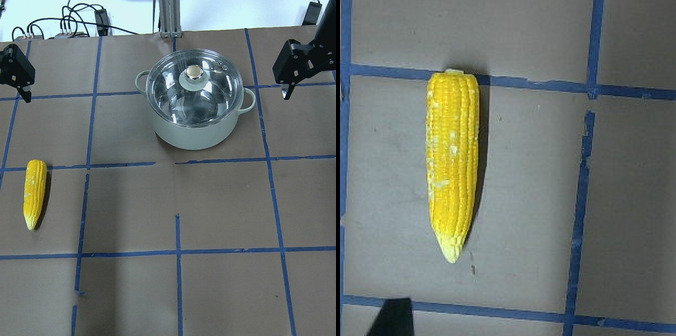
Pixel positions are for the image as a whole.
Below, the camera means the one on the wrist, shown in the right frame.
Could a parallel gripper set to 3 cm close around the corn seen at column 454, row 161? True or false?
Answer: false
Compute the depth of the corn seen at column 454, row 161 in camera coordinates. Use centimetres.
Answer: 47.8
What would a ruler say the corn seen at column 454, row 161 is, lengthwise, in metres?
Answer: 0.192
